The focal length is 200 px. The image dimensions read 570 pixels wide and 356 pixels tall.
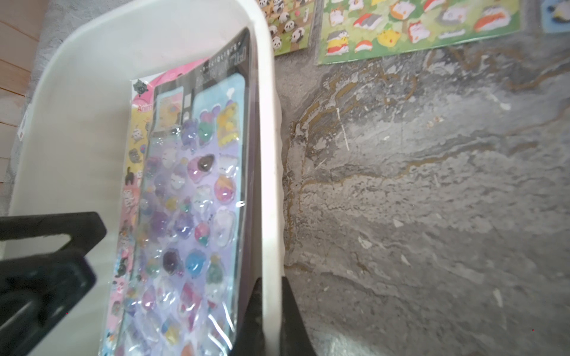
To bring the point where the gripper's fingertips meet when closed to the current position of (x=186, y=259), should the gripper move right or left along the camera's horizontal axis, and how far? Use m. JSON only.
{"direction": "left", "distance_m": 0.051}

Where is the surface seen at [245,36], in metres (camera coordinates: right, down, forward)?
(-0.014, -0.063, 0.096)

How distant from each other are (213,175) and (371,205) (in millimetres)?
90

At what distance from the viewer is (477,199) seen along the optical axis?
94 millimetres

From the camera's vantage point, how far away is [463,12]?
0.348 ft

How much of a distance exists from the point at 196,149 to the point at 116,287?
108mm

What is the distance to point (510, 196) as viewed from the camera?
0.294 feet

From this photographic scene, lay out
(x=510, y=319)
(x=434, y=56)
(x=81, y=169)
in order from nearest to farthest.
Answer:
(x=510, y=319) → (x=434, y=56) → (x=81, y=169)

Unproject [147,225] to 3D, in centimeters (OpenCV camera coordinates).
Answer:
(-8.5, 3.0, 13.2)

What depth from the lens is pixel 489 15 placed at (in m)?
0.101

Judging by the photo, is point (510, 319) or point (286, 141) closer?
point (510, 319)

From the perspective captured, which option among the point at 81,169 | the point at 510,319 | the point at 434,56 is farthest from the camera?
the point at 81,169

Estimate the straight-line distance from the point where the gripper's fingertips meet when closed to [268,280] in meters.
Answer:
0.034

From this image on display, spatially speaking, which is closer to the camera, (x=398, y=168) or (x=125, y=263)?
(x=398, y=168)

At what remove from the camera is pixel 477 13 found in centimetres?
10.3

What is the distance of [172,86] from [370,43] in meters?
0.133

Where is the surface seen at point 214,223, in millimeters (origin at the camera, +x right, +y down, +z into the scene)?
(-32, 23, 106)

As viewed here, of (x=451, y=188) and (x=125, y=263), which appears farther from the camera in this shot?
(x=125, y=263)

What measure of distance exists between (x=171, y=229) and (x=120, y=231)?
63 millimetres

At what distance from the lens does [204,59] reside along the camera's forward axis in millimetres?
133

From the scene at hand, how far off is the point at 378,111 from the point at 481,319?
0.104 m

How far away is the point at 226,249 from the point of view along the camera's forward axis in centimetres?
10.1

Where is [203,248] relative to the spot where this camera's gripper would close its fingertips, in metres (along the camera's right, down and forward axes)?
(-0.040, -0.014, 0.013)

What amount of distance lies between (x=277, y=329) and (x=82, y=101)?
0.174m

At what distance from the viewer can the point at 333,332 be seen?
0.366ft

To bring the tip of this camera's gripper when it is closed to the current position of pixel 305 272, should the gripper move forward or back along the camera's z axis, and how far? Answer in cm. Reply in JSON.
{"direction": "forward", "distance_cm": 2.8}

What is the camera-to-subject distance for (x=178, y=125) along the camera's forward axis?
0.419 ft
